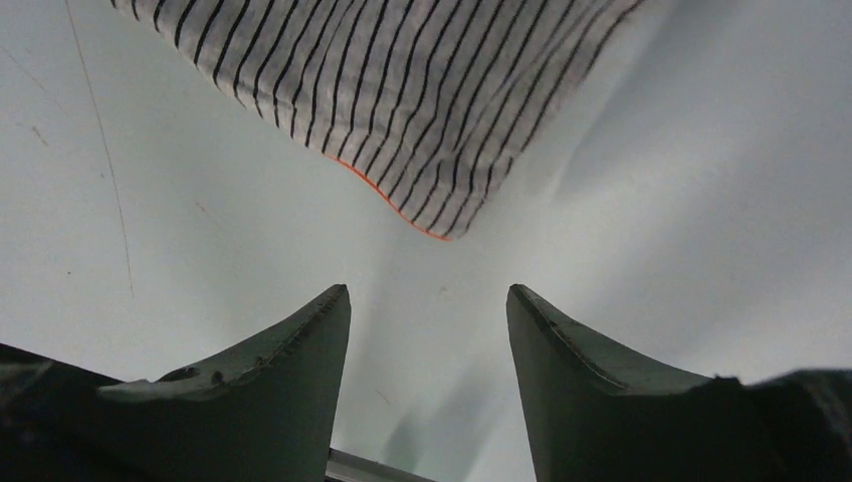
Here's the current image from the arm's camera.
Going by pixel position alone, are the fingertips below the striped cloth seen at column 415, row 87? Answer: yes
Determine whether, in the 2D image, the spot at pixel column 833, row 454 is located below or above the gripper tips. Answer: below
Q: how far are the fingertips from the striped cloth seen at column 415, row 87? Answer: 68 millimeters
